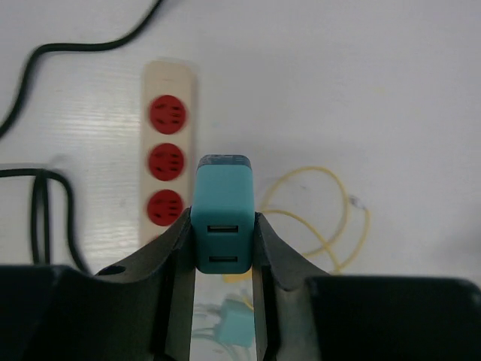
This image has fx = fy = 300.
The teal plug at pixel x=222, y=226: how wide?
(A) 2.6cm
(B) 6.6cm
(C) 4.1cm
(A) 2.6cm
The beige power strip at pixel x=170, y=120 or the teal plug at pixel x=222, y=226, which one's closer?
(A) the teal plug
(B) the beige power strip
(A) the teal plug
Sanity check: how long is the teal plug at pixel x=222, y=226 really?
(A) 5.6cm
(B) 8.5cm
(A) 5.6cm
